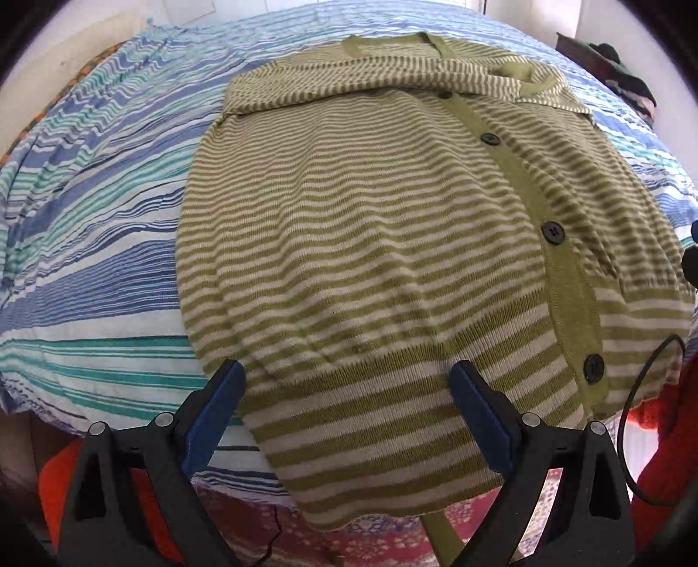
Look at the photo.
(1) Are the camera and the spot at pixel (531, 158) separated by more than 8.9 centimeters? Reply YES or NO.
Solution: YES
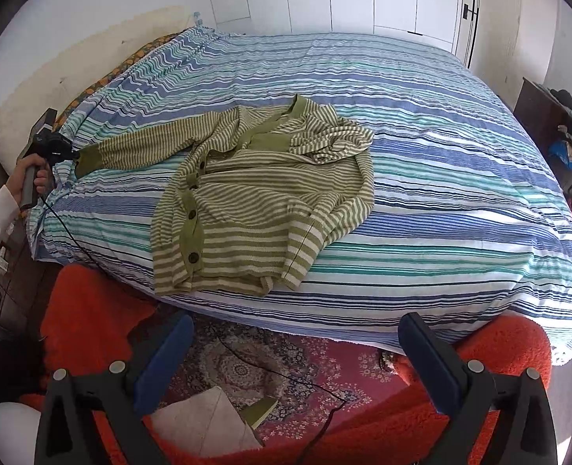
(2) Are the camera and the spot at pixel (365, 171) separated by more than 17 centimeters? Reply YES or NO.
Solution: YES
